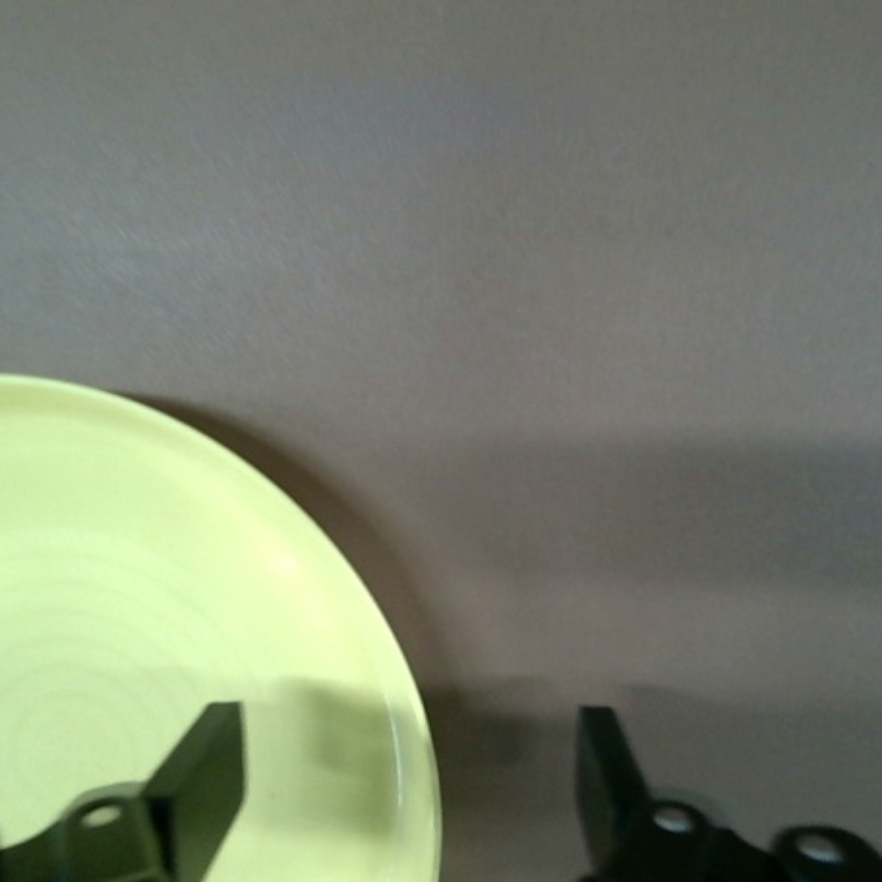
Vertical direction from the gripper axis to the yellow plate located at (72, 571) in wrist view: Up.
forward gripper travel left to the yellow plate: 1 cm.
sideways alignment to the yellow plate: Left by 8 cm.
